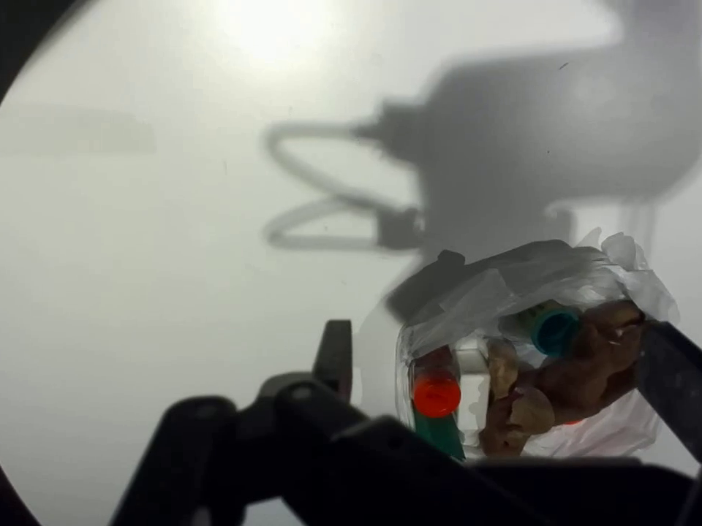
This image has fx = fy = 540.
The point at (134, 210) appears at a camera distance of 21 in.
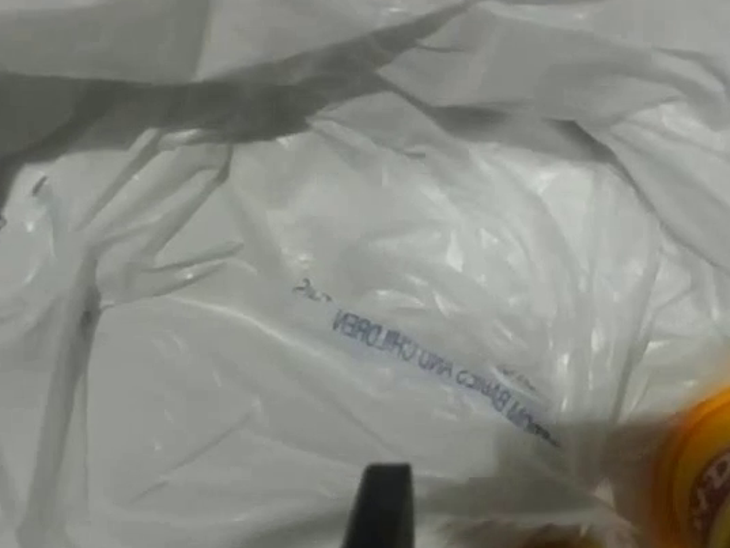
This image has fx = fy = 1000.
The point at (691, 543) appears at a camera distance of 8 in.
